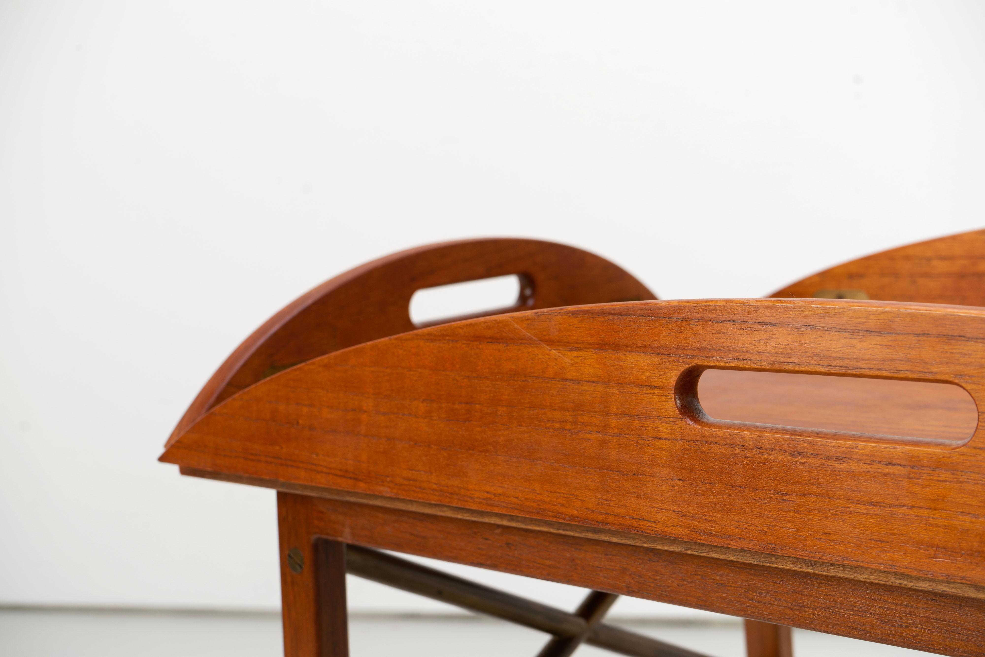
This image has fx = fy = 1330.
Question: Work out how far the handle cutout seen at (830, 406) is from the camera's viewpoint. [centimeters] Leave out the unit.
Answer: 49.3

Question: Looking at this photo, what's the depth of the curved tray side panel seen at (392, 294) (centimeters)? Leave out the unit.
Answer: 60.0

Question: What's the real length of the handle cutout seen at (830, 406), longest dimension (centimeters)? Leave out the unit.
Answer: 11.0

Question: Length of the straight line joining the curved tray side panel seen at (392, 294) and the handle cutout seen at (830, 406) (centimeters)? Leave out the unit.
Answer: 20.7

